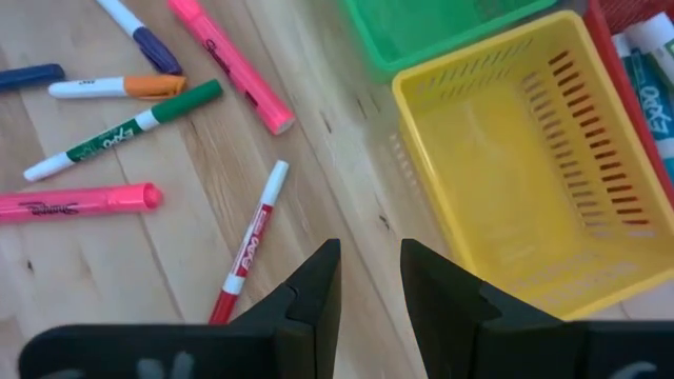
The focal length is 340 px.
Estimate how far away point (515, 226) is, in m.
0.232
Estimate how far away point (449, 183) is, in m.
0.232
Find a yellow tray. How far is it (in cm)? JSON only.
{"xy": [527, 180], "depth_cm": 23.4}
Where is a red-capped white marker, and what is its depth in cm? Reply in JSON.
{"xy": [250, 250], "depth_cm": 21.8}
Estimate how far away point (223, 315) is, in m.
0.214
